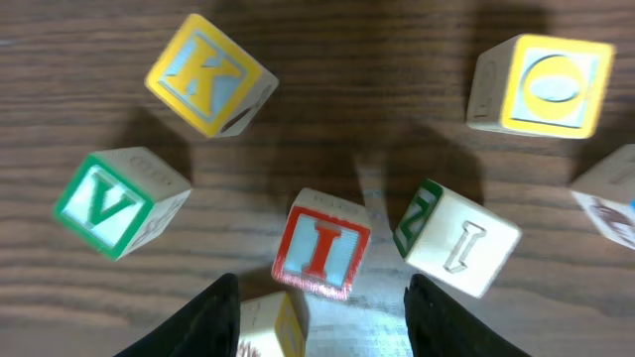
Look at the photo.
Input: To line the hand up with the block near (541, 74), how far left or right, and how far up or down (m)?
Output: 0.071 right and 0.057 up
Input: how far forward along the gripper's pointing direction is the block near (541, 74) relative to the finger tips
In m, please. Number only.
Output: 0.034
